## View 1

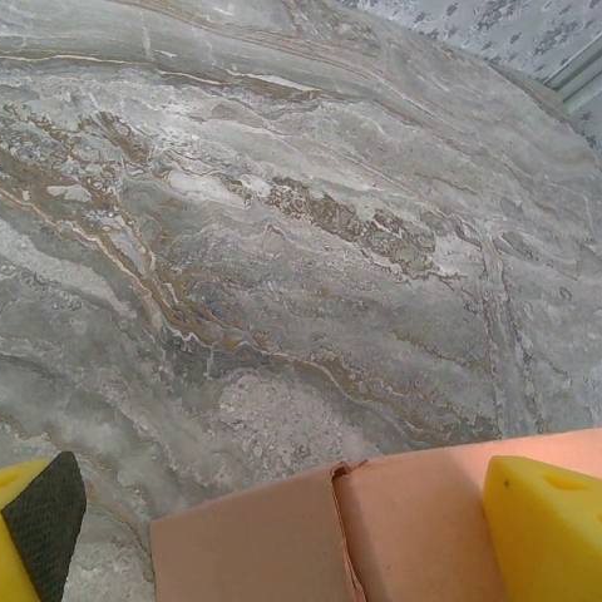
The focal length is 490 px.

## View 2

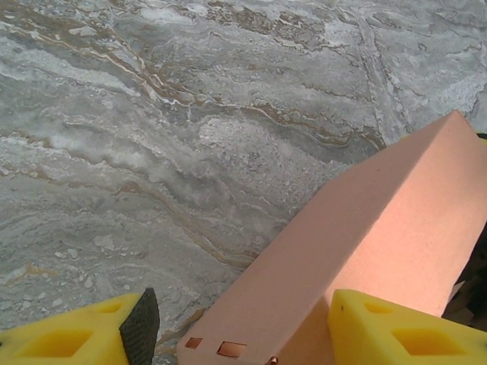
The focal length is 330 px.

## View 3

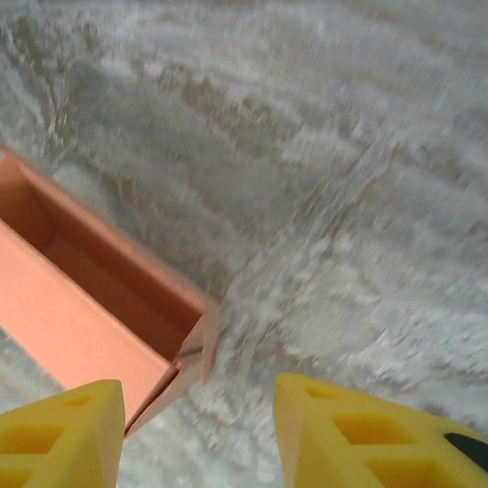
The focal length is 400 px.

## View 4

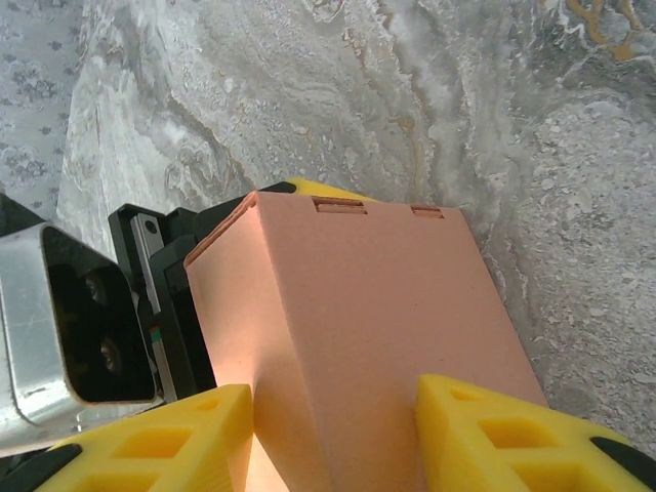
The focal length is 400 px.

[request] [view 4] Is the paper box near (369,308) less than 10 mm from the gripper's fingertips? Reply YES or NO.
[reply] NO.
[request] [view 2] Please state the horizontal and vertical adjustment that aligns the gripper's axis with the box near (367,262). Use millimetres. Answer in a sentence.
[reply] Shift 41 mm right and 4 mm up.
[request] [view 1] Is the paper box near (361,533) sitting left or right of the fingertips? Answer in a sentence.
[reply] It's right for the paper box near (361,533).
